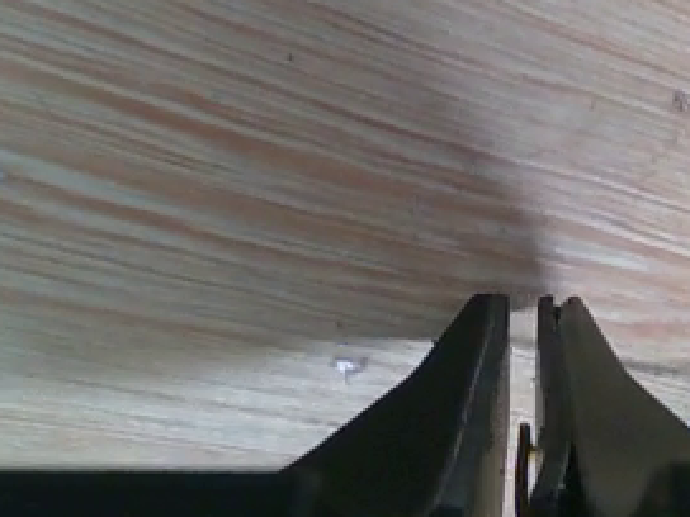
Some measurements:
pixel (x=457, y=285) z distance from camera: 15.0 cm.
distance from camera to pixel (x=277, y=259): 13.9 cm.
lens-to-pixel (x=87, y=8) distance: 11.6 cm.
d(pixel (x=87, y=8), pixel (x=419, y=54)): 4.1 cm.
